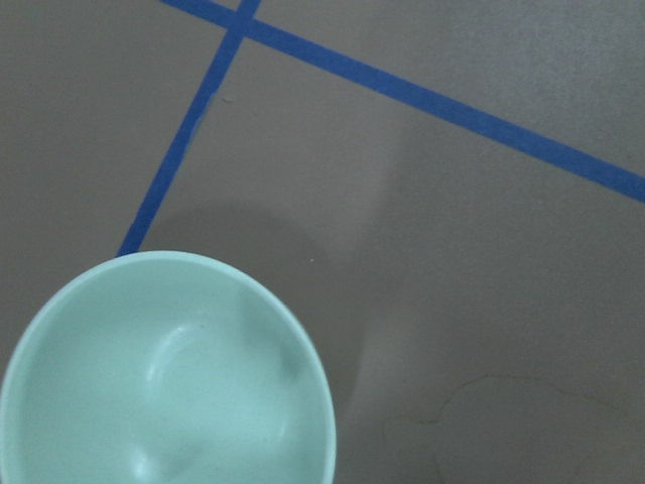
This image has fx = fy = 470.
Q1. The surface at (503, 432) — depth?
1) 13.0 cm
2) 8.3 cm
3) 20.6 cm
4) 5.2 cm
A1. 3)

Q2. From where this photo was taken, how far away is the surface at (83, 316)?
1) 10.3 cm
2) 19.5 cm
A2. 2)

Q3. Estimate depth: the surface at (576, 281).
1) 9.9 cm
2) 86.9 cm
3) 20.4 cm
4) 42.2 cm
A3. 3)

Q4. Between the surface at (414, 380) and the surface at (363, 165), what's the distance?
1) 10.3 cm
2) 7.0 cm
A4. 1)

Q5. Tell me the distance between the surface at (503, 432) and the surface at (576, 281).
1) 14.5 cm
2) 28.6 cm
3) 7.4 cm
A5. 3)

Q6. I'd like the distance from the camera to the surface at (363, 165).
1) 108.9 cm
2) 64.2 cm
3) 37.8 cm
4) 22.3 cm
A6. 4)

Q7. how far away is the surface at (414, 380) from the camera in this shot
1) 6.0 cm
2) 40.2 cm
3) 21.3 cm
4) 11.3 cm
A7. 3)

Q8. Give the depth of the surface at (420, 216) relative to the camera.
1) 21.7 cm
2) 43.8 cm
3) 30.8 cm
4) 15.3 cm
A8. 1)

